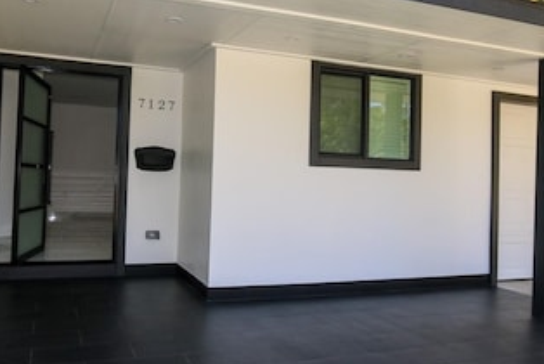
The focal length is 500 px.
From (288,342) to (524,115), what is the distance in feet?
14.9

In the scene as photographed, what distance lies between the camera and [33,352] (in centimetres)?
316

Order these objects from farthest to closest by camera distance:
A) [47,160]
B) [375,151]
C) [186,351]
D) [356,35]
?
[47,160]
[375,151]
[356,35]
[186,351]

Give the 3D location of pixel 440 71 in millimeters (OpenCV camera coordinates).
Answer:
(1828, -1202, 5525)

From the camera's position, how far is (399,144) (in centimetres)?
561

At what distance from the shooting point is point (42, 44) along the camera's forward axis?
15.4 feet

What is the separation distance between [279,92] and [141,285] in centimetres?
247

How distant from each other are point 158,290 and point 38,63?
8.82ft

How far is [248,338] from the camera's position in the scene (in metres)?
3.68

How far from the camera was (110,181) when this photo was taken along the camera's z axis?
11.7m

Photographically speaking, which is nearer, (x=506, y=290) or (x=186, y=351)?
(x=186, y=351)

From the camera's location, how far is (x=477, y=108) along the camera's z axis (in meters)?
5.95

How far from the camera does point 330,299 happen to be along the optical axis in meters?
5.06

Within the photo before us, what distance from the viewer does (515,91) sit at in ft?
20.2

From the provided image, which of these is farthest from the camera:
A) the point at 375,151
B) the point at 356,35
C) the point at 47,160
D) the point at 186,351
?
the point at 47,160

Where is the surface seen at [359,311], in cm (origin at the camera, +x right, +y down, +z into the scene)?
(79, 117, 461)

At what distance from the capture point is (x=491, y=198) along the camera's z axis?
6.04 metres

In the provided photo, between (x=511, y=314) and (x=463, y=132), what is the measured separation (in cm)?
212

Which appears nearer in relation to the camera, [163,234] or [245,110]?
[245,110]

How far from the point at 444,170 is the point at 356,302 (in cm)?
191

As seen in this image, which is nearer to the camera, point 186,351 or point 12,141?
point 186,351

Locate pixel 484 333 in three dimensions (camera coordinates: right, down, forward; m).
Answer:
(1.67, 1.20, 4.08)

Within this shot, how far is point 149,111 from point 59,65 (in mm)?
1078
